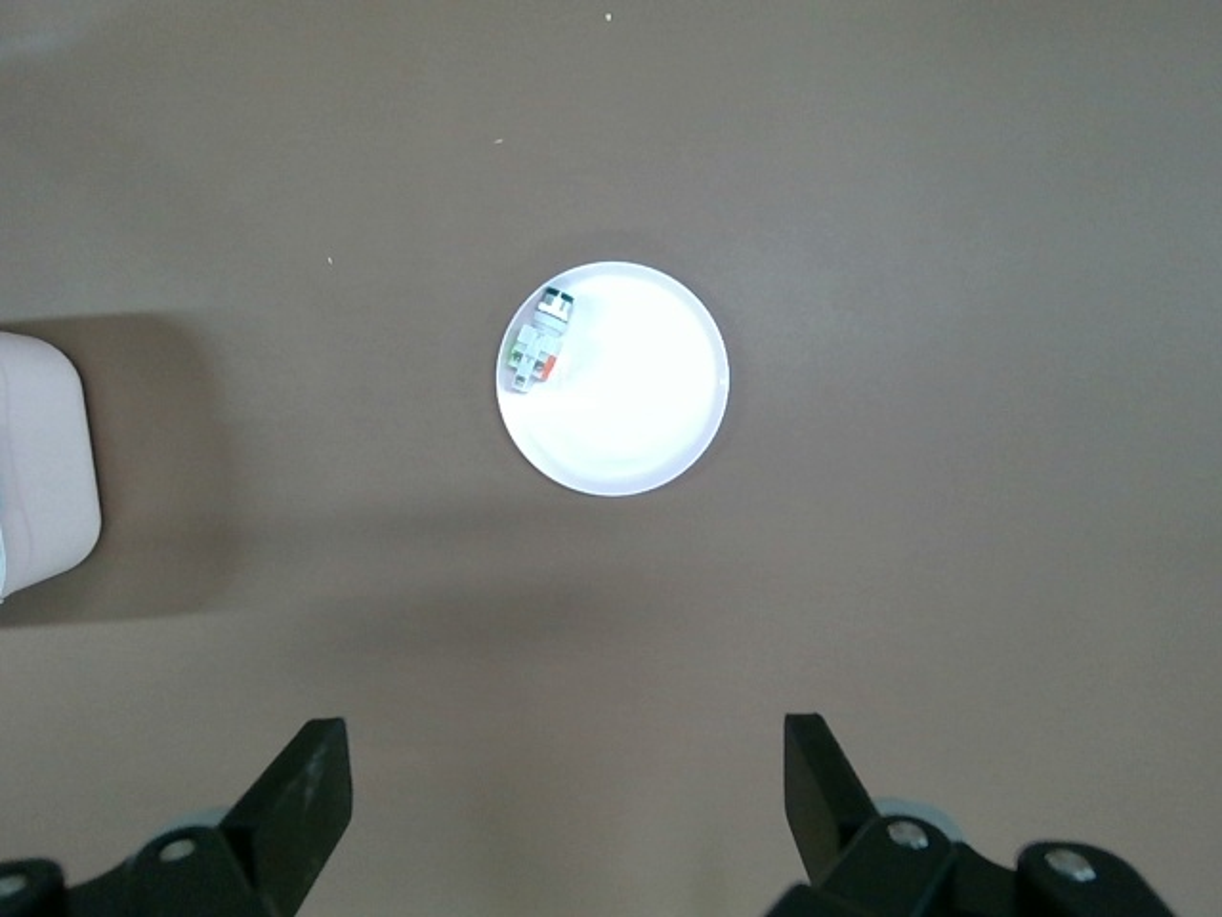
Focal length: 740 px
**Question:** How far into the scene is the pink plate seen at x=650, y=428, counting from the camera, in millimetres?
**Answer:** 600 mm

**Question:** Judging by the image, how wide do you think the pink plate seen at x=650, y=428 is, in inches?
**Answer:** 7.2 in

